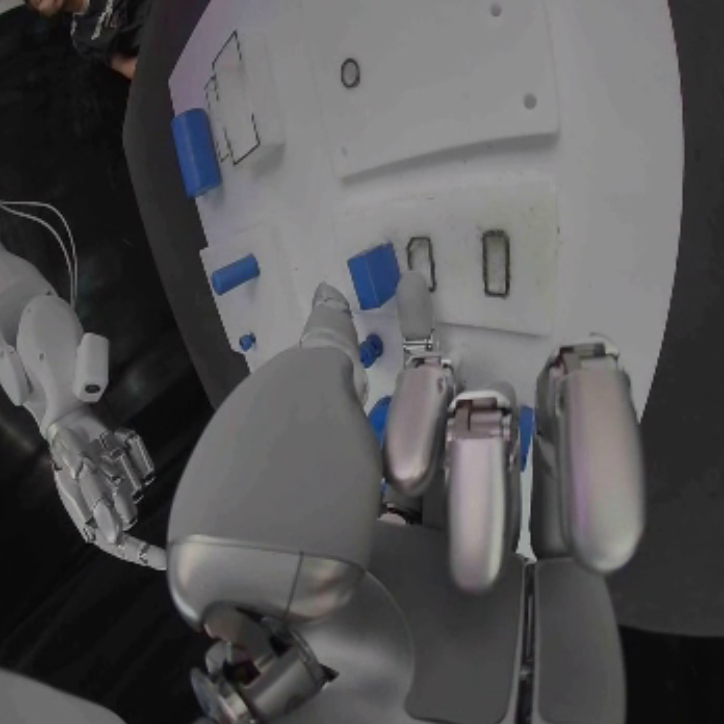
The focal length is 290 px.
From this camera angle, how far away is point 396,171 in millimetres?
129

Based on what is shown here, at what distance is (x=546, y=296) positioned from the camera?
103 mm

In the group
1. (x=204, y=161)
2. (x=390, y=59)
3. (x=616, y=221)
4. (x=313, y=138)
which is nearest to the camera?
(x=616, y=221)

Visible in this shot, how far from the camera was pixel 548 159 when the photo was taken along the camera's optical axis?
0.085 meters

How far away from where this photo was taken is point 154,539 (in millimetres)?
699

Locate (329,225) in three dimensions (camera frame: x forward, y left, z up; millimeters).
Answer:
(171, 21, 69)

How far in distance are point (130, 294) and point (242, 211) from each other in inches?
33.61

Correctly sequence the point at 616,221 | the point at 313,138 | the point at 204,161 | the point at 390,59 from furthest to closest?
the point at 204,161 > the point at 313,138 > the point at 390,59 > the point at 616,221

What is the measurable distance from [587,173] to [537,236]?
0.030 meters

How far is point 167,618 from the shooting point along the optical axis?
486mm

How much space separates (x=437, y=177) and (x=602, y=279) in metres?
0.083

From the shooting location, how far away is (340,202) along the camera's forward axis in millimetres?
158

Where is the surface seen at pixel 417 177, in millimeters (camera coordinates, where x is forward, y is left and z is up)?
(124, -26, 72)

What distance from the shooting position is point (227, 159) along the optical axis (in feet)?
0.661

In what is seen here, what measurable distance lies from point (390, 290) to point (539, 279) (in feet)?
0.233

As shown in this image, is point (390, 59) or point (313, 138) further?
point (313, 138)

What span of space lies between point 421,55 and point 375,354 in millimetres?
138

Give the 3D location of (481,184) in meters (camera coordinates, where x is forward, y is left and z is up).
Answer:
(0.106, -0.052, 0.063)

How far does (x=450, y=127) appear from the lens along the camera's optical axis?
0.321 feet

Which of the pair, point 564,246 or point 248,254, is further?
point 248,254

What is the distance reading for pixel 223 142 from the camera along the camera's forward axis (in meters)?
0.181

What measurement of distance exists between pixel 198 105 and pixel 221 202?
84mm
